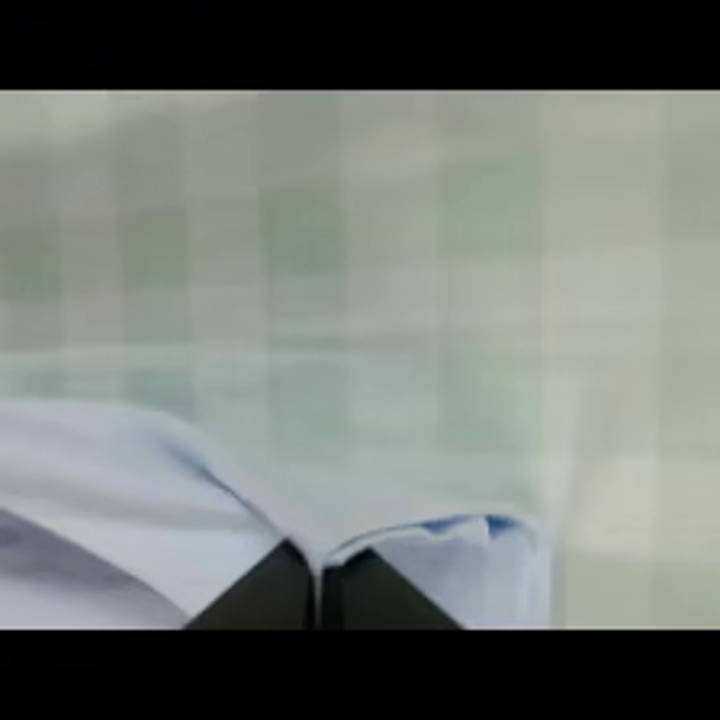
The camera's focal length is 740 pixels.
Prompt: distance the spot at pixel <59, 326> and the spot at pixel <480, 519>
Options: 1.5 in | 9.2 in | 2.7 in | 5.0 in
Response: 9.2 in

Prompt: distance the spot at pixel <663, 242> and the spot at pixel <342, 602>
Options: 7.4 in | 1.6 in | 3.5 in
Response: 7.4 in

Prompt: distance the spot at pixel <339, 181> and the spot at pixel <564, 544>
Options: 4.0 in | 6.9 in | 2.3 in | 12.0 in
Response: 6.9 in

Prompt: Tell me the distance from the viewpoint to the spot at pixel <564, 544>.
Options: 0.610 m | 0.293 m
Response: 0.293 m

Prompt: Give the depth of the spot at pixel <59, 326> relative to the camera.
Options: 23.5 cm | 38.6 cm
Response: 38.6 cm

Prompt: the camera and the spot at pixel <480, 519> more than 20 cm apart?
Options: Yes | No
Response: Yes

